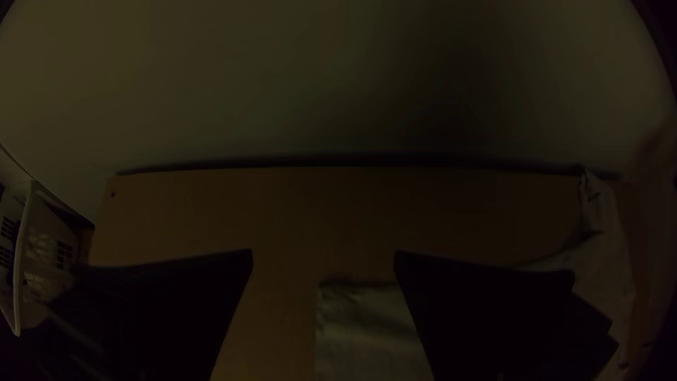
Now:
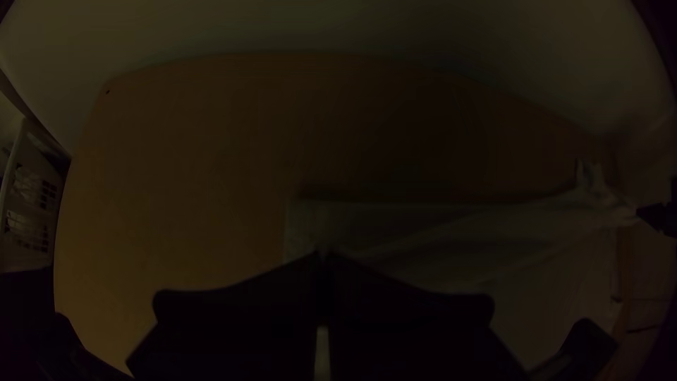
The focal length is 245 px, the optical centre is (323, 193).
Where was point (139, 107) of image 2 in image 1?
[147, 227]
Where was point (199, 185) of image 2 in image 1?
[228, 335]
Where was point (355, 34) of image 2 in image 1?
[380, 133]
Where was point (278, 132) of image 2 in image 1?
[303, 283]
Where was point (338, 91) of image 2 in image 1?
[365, 224]
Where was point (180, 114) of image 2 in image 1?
[194, 249]
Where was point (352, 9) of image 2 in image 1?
[378, 107]
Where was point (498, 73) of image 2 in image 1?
[530, 146]
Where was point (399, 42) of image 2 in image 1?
[429, 136]
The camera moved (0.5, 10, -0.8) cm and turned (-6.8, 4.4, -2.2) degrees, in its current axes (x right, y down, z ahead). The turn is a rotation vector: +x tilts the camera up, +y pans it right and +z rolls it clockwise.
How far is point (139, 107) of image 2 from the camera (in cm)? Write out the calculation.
Same point in image 1: (147, 227)
Lens distortion: too large to triangulate
Depth ≈ 20.2 cm
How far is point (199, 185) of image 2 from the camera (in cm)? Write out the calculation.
Same point in image 1: (228, 335)
Lens distortion: too large to triangulate
Depth ≈ 18.0 cm
